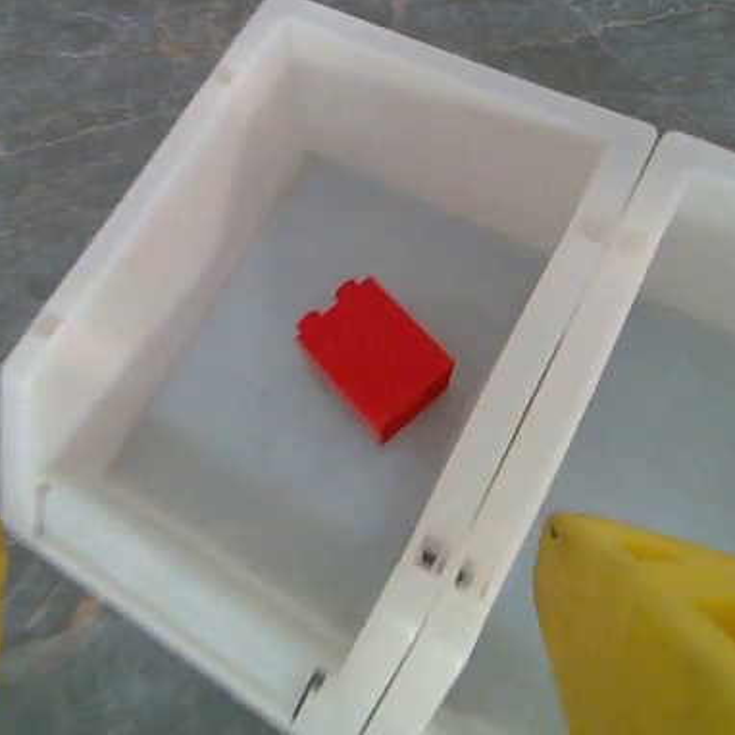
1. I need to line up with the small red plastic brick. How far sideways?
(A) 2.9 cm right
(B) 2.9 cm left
(A)
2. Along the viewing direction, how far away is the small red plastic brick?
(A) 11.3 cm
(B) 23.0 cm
(B)
